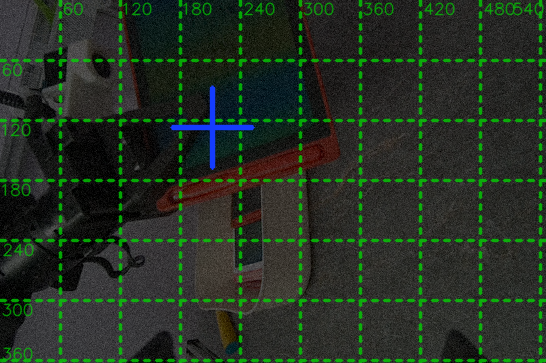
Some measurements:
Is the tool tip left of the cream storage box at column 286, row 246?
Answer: No
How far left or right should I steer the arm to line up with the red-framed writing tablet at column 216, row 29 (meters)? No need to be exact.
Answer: Left by 0.07 metres
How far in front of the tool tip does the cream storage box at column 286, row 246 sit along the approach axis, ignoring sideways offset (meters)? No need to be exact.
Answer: Approximately 0.25 metres
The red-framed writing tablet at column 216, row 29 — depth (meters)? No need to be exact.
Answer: Approximately 0.23 metres
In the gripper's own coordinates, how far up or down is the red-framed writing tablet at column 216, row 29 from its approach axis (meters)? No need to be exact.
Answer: Up by 0.07 metres
